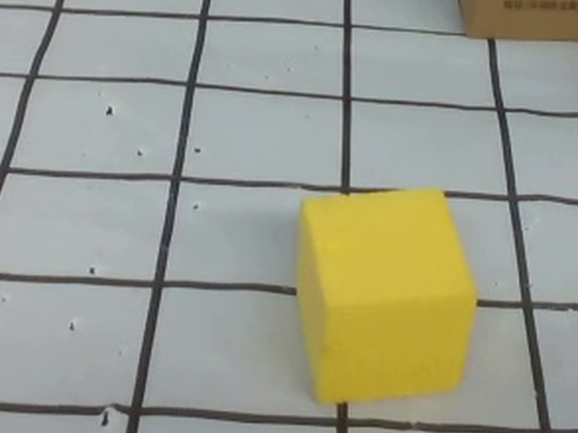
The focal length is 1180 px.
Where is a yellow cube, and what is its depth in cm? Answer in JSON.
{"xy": [386, 292], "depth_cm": 26.6}
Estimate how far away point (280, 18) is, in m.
0.400
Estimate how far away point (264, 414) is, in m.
0.279
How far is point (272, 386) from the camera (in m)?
0.285
